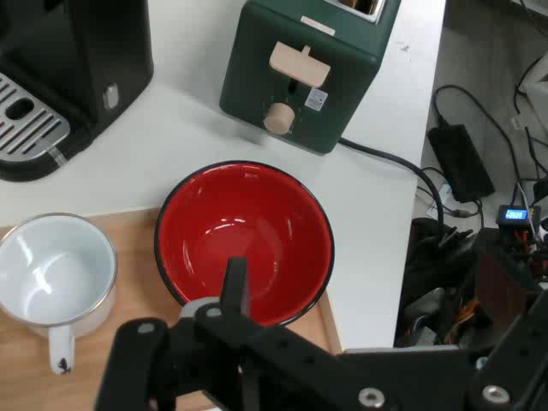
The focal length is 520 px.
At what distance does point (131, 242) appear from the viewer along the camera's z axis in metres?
0.484

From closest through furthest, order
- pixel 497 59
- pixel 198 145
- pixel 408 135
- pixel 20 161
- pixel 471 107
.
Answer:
1. pixel 20 161
2. pixel 198 145
3. pixel 408 135
4. pixel 471 107
5. pixel 497 59

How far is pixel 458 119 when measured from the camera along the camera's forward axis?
142.0cm

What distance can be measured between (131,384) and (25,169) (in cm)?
42.3

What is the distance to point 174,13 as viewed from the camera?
616 millimetres

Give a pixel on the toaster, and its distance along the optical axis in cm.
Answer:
(299, 76), 43.0 cm

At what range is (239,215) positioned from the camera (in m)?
0.506

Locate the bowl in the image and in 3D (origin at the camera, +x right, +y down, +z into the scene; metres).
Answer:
(244, 241), at (-0.029, 0.035, 0.501)

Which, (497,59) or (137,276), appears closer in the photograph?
(137,276)

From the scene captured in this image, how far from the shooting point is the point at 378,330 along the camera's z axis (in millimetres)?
506

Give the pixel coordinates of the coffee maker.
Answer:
[76,69]

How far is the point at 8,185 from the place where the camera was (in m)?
0.483

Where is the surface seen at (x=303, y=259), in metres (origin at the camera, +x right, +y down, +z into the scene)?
(0.027, 0.052, 0.483)

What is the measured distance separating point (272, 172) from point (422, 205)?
2.721ft

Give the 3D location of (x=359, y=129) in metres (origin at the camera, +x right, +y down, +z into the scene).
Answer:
(0.098, -0.087, 0.603)

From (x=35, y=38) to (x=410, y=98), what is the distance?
16.50 inches

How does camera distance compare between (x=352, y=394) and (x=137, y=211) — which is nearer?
(x=352, y=394)

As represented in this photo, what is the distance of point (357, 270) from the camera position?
52.9 cm

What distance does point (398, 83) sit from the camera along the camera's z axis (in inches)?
25.43

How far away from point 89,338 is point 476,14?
1.586 metres
